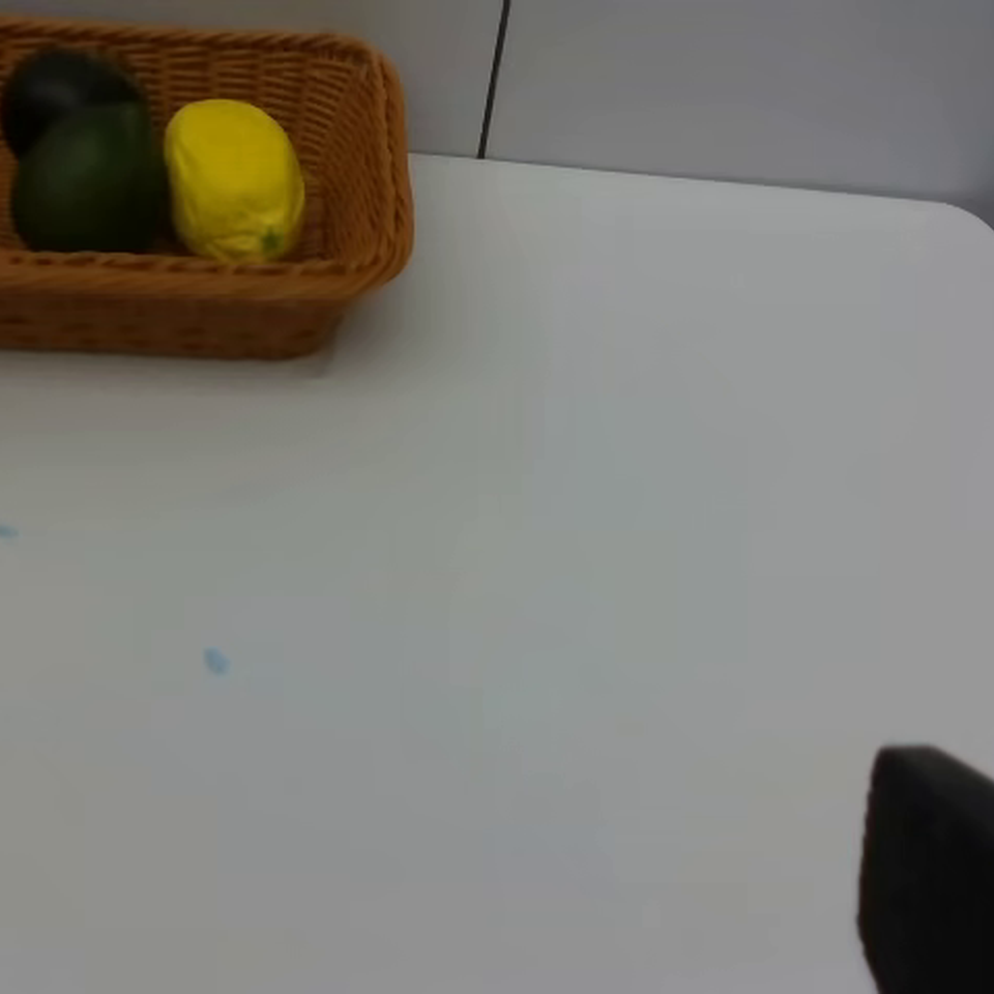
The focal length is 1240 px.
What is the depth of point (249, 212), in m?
0.54
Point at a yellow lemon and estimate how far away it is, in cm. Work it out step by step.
Position in the image: (237, 181)
Edges: (173, 189), (301, 172)
Size in pixels = √((301 - 173)² + (189 - 172)²) = 129 px
Physical size ≈ 5.8 cm
Depth = focal length × physical size / size in pixels = 1240 × 5.8 / 129 = 55.8 cm
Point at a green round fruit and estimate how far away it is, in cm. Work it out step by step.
Position in the image: (90, 185)
Edges: (15, 178), (164, 178)
Size in pixels = 164 - 15 = 149 px
Physical size ≈ 6.3 cm
Depth = focal length × physical size / size in pixels = 1240 × 6.3 / 149 = 52.4 cm
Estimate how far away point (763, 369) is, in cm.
58.6
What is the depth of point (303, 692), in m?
0.45
